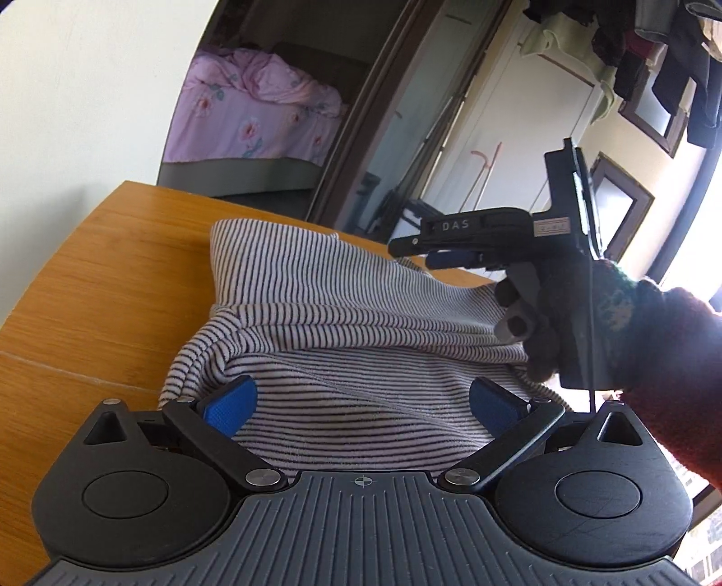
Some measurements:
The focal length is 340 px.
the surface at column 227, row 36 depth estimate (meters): 2.492
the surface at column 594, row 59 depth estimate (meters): 1.037
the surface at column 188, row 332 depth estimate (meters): 0.186
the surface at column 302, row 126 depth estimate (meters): 1.586
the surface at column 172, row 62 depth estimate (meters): 0.280
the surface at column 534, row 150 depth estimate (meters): 1.547
